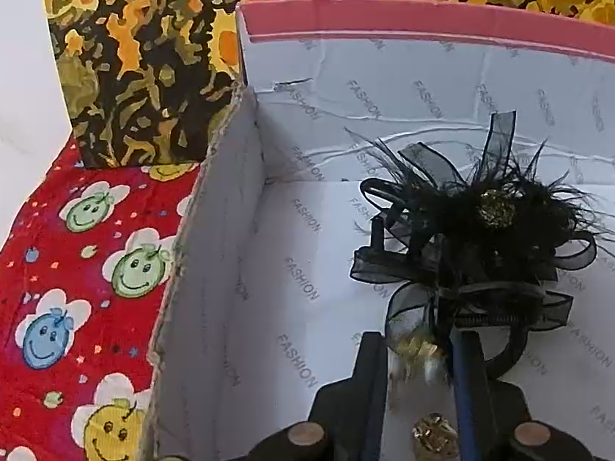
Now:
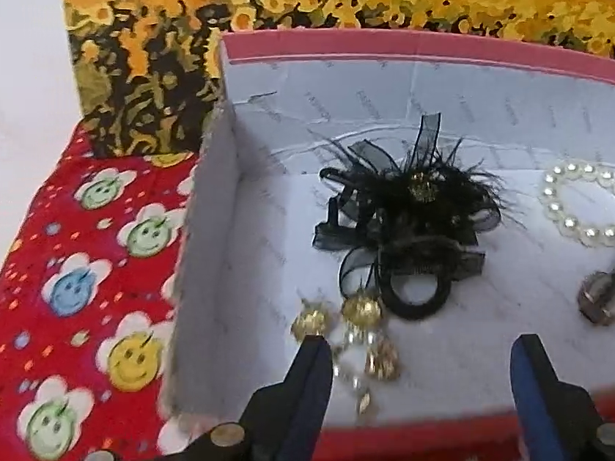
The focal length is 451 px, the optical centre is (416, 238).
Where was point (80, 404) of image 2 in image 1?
out of view
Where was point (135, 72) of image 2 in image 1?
[125, 66]
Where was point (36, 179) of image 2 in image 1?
[34, 189]
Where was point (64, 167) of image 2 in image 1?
[52, 178]
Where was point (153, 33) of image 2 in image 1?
[145, 18]
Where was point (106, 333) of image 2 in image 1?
[82, 397]
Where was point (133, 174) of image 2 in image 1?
[126, 190]
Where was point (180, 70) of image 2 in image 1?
[179, 63]
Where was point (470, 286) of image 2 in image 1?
[551, 340]
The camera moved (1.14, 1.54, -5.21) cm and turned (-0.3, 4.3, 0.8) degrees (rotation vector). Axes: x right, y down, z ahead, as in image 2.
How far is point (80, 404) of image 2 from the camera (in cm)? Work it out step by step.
In image 1: out of view, so can't triangulate
Depth ≈ 14.0 cm
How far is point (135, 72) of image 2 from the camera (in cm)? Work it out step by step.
In image 1: (125, 66)
Lens distortion: too large to triangulate
Depth ≈ 21.5 cm
